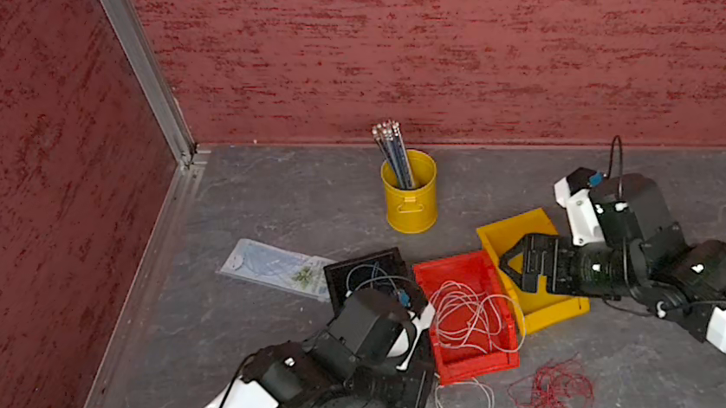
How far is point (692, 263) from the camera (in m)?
0.565
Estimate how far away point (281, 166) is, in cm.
120.9
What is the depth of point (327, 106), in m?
1.198
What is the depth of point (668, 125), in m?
1.238
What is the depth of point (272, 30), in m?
1.058
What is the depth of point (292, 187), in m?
1.168
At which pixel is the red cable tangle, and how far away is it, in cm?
(554, 399), 92.0 cm
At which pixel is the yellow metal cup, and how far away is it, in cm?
(407, 212), 106.1 cm
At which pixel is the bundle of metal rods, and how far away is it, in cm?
(388, 133), 100.8 cm
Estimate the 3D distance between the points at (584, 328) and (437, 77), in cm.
51.1
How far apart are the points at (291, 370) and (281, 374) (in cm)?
0.9
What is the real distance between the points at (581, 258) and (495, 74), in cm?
53.3
